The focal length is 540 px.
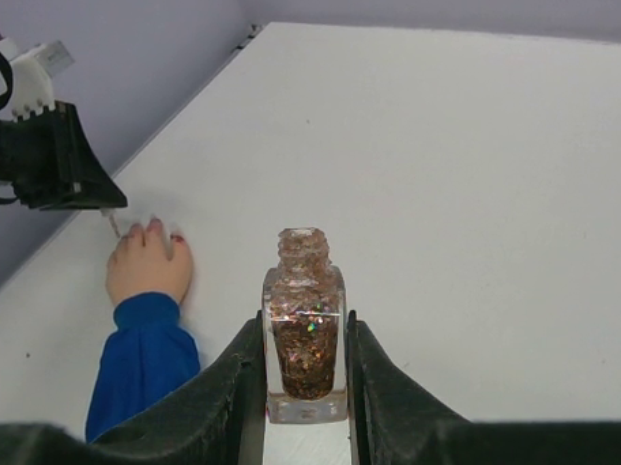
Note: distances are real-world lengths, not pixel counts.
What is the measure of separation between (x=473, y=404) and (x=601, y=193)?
0.750ft

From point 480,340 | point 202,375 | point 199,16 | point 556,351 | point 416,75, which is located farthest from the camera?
point 199,16

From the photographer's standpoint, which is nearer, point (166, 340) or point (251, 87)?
point (166, 340)

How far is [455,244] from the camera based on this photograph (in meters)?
0.48

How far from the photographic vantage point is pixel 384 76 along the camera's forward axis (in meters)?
0.69

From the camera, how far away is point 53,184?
52.3 cm

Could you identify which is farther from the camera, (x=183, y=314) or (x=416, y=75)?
(x=416, y=75)

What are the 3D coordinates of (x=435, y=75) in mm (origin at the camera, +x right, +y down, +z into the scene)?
(152, -191, 656)

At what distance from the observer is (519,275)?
437mm

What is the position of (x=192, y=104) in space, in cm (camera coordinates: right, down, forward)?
(-17.2, -18.7, 80.0)

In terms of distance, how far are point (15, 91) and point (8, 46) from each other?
40 mm

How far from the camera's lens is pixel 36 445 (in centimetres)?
3.6

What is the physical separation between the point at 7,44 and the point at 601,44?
614 millimetres

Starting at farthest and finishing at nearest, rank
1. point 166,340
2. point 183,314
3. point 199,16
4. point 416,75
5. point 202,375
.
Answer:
1. point 199,16
2. point 416,75
3. point 183,314
4. point 166,340
5. point 202,375

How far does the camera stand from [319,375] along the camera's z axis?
4.84 inches

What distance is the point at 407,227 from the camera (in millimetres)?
510

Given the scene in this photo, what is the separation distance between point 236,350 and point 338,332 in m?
0.02

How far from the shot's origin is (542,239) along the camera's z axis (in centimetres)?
45.3

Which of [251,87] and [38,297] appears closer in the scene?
[38,297]

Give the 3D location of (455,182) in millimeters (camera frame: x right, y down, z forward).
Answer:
(144, -49, 530)

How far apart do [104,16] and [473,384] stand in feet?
2.18

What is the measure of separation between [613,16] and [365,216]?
357mm

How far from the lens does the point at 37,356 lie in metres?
0.56
